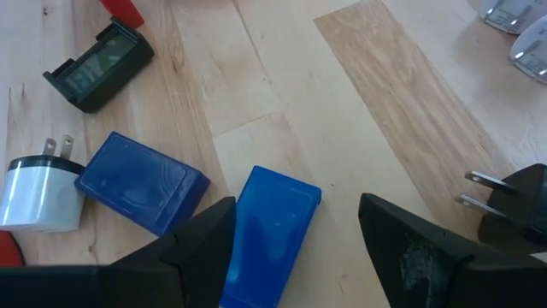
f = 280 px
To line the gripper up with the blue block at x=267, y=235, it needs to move 1.4 centimeters to the left.
